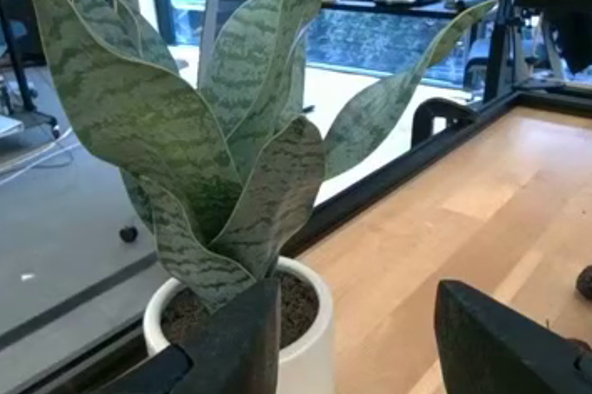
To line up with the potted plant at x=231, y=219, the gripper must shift left.
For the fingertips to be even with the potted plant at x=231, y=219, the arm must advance 9.1 cm.
